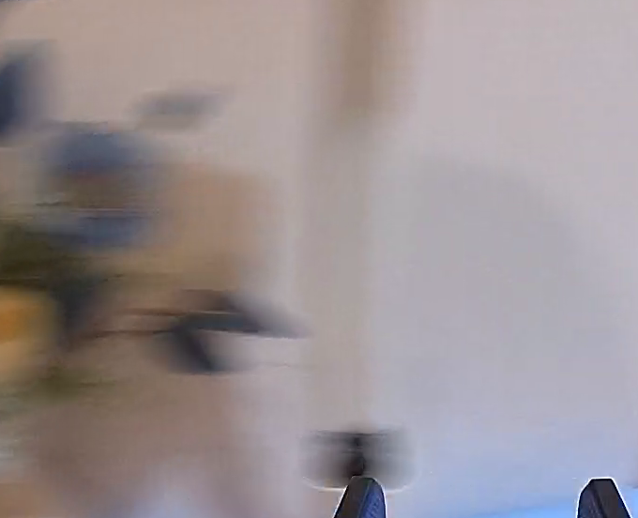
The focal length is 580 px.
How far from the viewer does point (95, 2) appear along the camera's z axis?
9.25 inches

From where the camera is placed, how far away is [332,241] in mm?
284

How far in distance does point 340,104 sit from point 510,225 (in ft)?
0.352

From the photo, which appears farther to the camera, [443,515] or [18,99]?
[443,515]

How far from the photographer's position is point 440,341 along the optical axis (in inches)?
12.09

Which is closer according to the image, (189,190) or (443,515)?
(189,190)

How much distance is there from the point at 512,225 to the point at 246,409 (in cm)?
17.8

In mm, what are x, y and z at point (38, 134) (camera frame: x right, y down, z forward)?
(-141, -63, 256)

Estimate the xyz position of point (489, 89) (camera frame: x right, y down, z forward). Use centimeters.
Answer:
(7.7, -8.3, 25.8)

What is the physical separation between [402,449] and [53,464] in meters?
0.228

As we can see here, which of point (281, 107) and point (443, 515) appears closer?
point (281, 107)

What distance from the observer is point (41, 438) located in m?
0.322

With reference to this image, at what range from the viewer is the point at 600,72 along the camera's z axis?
0.834ft

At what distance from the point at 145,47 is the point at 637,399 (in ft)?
1.178

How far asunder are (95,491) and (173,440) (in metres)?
0.076

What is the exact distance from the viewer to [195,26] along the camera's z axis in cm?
24.3

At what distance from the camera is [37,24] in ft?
0.774

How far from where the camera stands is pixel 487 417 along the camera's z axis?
32.8 cm

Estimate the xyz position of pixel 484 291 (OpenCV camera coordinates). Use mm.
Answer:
(88, 17, 297)

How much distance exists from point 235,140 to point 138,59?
62 mm

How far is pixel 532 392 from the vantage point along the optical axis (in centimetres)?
32.3
